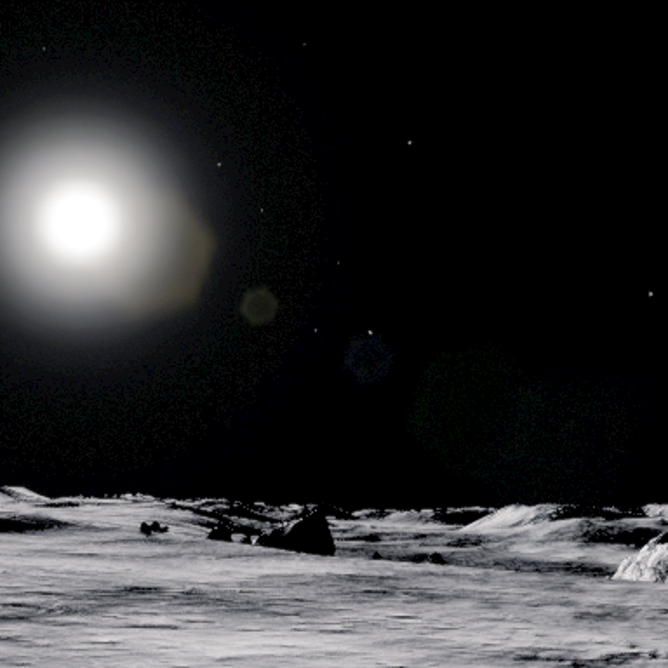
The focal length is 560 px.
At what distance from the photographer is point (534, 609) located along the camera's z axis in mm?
31626

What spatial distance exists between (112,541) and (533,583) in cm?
4538

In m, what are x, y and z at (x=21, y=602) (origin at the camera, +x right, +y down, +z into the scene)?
(-13.47, 11.70, 23.18)

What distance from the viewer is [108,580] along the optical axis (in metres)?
32.0

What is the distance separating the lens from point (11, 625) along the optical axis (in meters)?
18.7

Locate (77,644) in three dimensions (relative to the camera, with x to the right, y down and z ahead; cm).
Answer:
(-784, 953, 1647)

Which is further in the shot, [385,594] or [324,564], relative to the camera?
[324,564]

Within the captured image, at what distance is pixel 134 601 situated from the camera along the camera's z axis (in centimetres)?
2553

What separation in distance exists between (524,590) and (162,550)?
116ft

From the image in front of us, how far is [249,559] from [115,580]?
22.4 m

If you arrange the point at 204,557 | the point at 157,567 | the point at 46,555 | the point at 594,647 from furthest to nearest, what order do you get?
1. the point at 204,557
2. the point at 46,555
3. the point at 157,567
4. the point at 594,647

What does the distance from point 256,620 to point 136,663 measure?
9102mm

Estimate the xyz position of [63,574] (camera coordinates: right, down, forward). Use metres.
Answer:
(-16.54, 14.88, 32.96)

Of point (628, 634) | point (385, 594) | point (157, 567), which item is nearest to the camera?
point (628, 634)

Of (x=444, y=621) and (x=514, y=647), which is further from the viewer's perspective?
(x=444, y=621)

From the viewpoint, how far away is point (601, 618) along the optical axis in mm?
29947

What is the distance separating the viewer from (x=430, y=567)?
54.3 m

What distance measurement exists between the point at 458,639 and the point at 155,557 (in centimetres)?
3527

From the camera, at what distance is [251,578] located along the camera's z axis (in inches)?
1480

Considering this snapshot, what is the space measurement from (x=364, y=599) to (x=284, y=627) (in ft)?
35.7

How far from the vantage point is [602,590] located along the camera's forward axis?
4309 cm

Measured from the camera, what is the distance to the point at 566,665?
17.6 meters

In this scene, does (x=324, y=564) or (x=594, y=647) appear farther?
(x=324, y=564)
